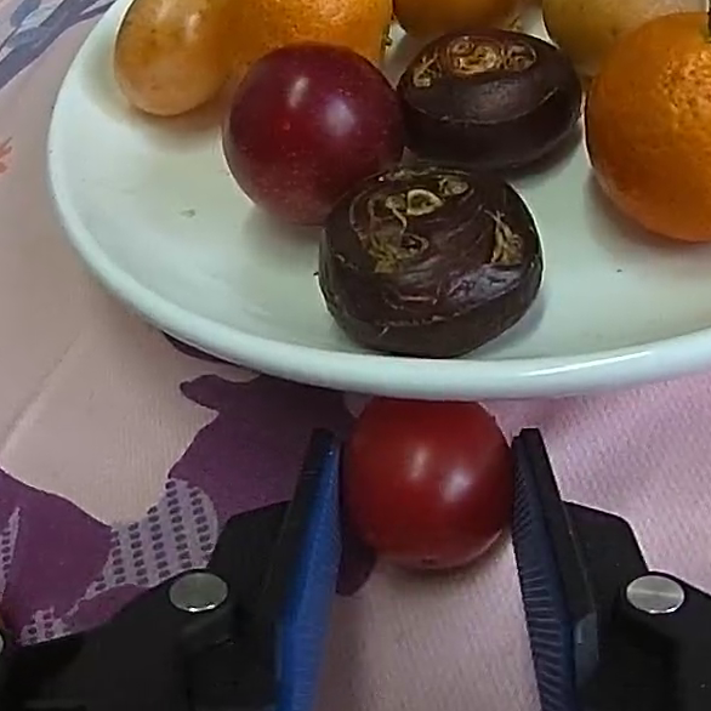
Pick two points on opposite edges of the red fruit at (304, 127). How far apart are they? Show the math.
Actual span ≈ 3.8 cm
Opposite edges: (237, 181), (379, 69)
Span in the image = √((379 - 237)² + (181 - 69)²) = 181 px
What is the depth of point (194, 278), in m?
0.15
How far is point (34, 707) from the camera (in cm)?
6.2
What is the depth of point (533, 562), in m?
0.10
